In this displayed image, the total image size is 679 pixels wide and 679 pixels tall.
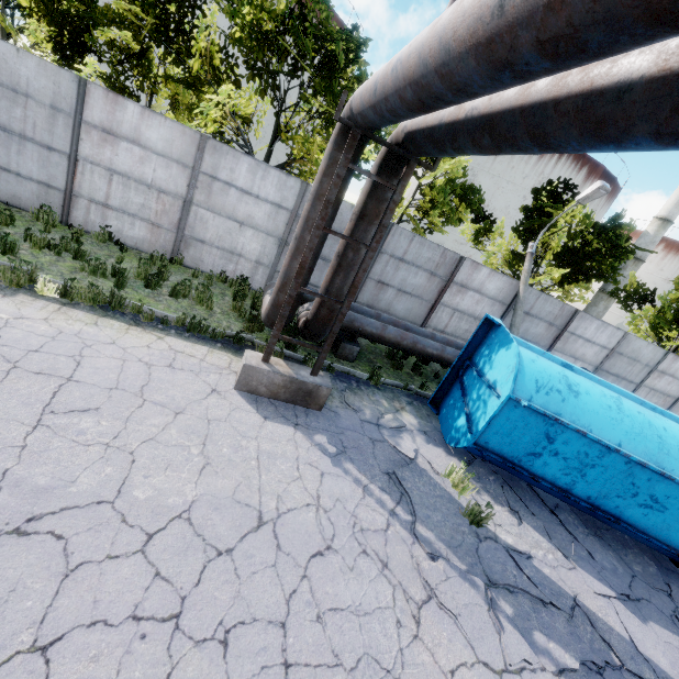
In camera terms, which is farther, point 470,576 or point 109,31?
point 109,31

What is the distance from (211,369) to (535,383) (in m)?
6.15

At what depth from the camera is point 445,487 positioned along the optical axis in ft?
21.5

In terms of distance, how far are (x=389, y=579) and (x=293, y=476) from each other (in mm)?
1840

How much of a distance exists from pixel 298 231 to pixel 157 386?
3.56 metres

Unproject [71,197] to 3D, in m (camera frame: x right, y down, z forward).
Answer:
(-7.33, -3.90, 9.55)

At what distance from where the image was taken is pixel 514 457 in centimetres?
700

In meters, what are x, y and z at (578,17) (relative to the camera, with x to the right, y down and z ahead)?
(0.91, -1.23, 1.34)

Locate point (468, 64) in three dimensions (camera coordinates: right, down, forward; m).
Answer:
(0.76, -1.63, 2.07)

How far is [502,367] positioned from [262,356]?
477 cm

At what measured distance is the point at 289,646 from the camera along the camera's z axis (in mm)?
3406

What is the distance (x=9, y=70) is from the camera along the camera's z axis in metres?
8.22

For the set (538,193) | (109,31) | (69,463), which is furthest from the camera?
(538,193)

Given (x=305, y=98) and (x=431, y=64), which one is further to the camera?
(x=305, y=98)

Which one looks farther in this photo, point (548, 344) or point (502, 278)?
point (548, 344)

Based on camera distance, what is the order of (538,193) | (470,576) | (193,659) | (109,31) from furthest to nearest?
(538,193) → (109,31) → (470,576) → (193,659)

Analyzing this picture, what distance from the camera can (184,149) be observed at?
31.1ft

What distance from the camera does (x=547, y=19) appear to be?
1458 millimetres

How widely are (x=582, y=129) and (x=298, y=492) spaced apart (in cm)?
501

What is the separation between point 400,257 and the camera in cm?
1170

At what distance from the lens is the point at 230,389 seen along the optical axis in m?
6.49

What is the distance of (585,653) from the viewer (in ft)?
15.2

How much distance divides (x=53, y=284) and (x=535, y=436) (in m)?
9.89
